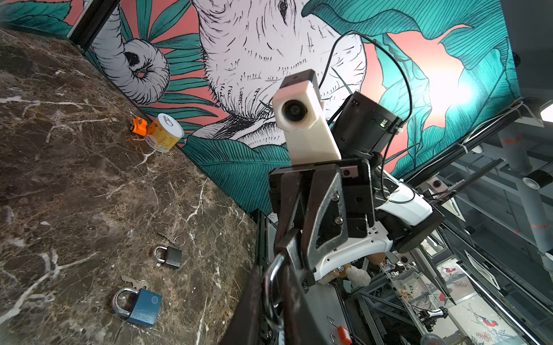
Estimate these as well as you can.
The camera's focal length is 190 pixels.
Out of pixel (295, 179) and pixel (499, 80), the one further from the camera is pixel (499, 80).
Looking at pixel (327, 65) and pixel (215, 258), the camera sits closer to pixel (215, 258).
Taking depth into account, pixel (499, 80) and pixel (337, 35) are 551 mm apart.
